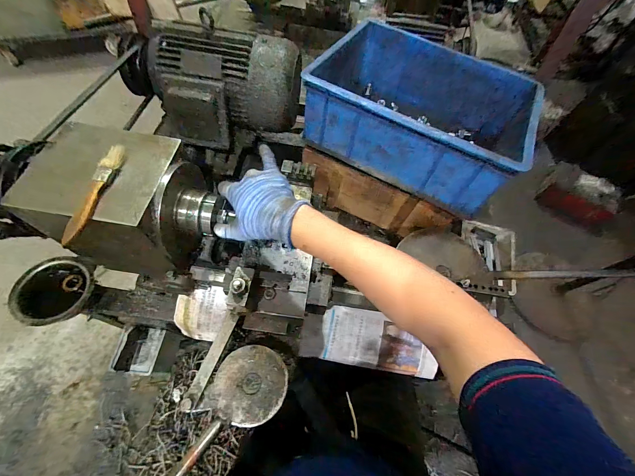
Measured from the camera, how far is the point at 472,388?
0.212m

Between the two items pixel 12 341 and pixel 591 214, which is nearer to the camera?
pixel 12 341

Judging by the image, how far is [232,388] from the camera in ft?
1.270

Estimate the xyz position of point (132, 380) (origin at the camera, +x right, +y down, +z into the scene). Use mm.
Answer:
(-751, 577, 1149)

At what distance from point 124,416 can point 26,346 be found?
56.3 centimetres

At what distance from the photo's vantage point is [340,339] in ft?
1.895

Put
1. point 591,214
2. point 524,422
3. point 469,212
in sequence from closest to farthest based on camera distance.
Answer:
point 524,422 → point 469,212 → point 591,214

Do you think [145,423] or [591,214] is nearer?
[145,423]

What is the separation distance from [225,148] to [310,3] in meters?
0.741

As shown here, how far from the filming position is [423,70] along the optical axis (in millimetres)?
647

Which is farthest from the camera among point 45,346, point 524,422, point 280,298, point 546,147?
point 546,147

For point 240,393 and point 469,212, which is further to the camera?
point 469,212

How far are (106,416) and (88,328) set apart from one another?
39.7 cm

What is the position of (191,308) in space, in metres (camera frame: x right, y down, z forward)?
(-0.260, 0.146, 0.586)

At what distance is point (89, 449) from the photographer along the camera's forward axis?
1.123 meters

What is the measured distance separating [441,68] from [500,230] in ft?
1.343

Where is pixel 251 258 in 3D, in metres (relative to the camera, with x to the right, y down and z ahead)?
(-0.104, 0.033, 0.449)

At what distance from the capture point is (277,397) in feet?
1.266

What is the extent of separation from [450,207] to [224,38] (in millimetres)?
574

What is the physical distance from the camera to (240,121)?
0.632 metres

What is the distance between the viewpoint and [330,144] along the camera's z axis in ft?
1.900

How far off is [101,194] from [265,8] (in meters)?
1.066

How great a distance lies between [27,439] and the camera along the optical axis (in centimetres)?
105.9
